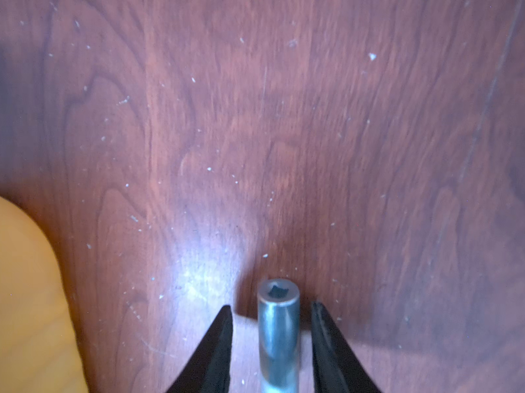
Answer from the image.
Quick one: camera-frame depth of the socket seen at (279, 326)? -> 83mm
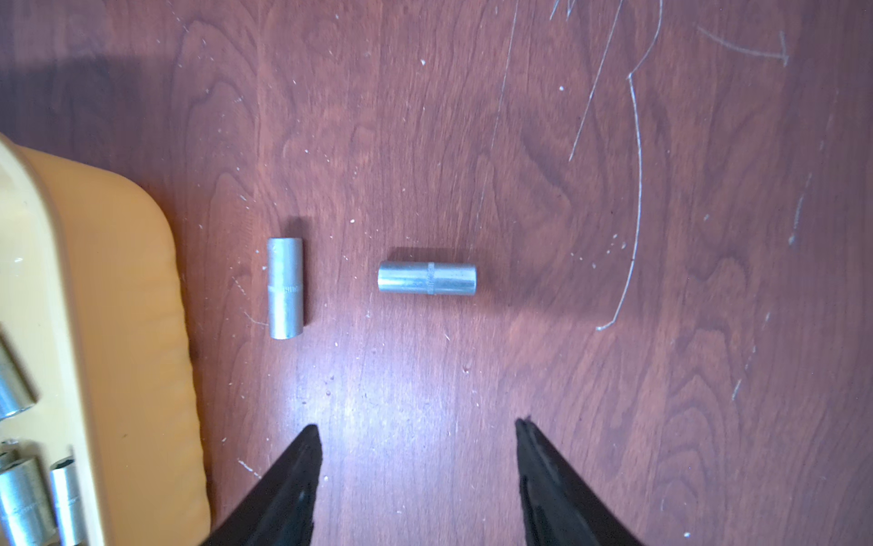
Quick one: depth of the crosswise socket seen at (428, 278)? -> 146mm
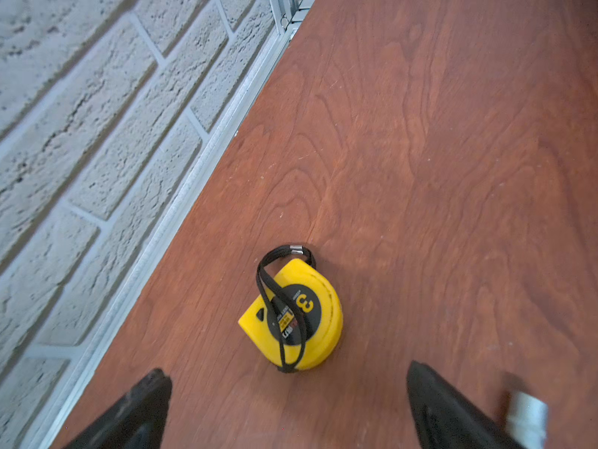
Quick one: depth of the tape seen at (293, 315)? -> 148mm
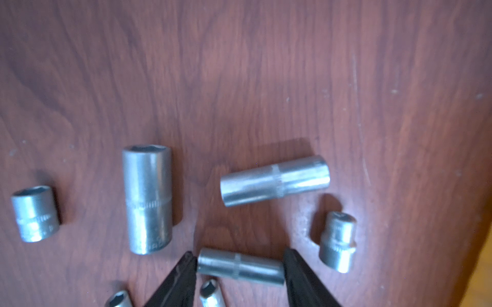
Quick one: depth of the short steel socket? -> 82mm
